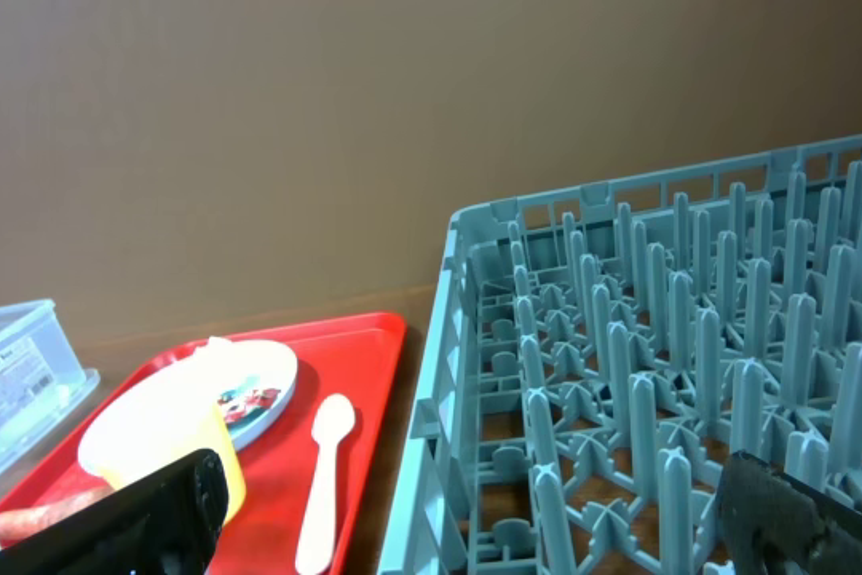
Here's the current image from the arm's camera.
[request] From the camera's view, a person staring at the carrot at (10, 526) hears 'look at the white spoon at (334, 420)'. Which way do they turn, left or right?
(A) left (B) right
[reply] B
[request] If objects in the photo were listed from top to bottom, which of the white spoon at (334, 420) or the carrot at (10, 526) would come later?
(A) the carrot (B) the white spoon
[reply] A
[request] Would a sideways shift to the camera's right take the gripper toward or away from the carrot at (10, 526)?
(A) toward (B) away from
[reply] B
